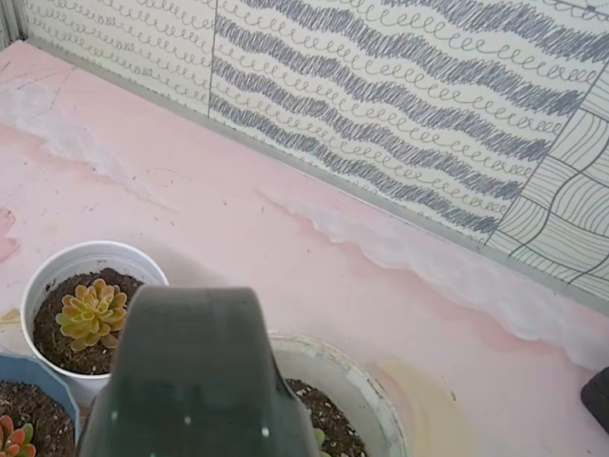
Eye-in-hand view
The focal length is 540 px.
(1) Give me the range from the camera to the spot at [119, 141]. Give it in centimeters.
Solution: 73.8 cm
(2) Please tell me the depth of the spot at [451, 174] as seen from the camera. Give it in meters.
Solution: 0.721 m
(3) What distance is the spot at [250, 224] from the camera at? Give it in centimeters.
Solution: 68.7 cm
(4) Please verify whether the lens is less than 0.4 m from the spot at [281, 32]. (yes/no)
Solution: no
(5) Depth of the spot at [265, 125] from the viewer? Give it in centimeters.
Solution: 79.0 cm
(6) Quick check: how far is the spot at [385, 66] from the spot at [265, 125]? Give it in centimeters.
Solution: 18.9 cm
